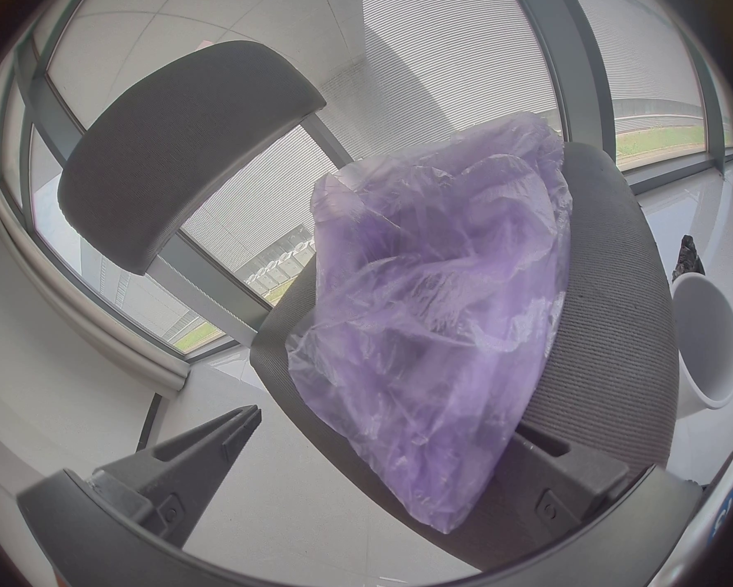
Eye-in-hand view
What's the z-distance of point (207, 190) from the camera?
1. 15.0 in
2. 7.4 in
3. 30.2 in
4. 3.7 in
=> 2. 7.4 in
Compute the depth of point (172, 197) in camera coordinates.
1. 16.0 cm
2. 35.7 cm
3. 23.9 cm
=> 1. 16.0 cm
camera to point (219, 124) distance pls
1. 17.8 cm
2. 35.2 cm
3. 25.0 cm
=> 1. 17.8 cm
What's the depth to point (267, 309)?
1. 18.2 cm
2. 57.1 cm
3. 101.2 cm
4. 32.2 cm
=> 3. 101.2 cm
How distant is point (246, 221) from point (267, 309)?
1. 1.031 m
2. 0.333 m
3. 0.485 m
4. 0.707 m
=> 3. 0.485 m
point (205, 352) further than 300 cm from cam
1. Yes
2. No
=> 2. No
